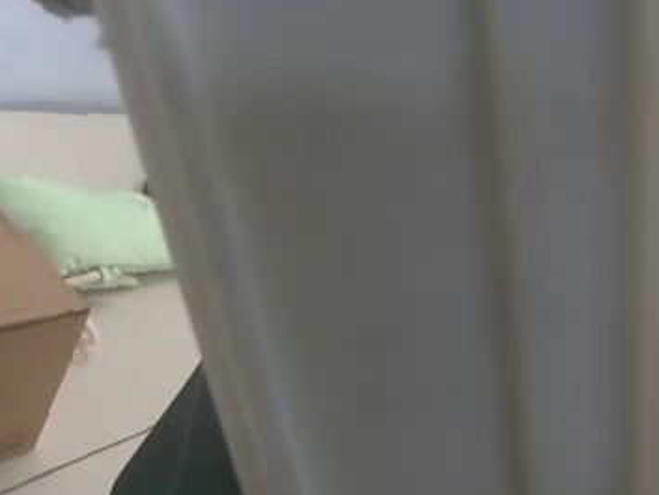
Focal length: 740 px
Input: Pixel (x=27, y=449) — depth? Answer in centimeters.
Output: Approximately 35.9 cm
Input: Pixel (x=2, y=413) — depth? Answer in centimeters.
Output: Approximately 33.0 cm
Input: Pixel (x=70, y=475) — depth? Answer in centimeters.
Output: Approximately 35.9 cm
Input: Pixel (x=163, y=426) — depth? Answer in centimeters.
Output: Approximately 7.5 cm
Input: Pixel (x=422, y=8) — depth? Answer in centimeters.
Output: Approximately 5.3 cm
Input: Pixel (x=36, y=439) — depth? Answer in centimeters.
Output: Approximately 36.0 cm
